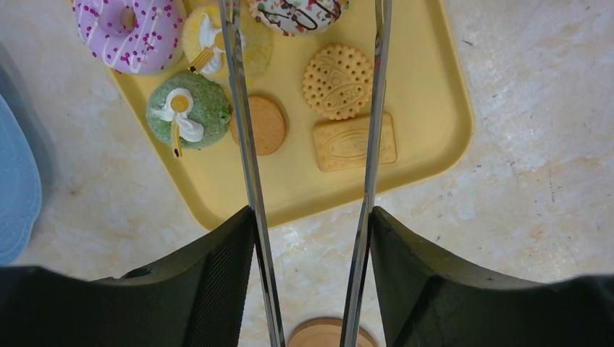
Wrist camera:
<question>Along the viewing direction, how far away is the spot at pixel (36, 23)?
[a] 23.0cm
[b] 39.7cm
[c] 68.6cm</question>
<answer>a</answer>
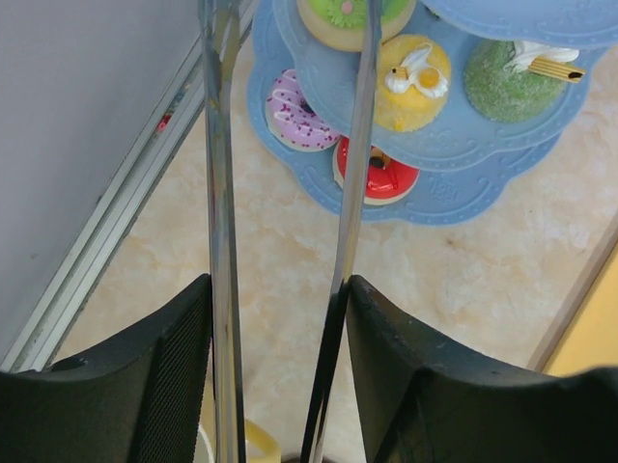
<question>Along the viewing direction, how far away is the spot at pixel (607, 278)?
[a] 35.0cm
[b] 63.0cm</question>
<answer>a</answer>
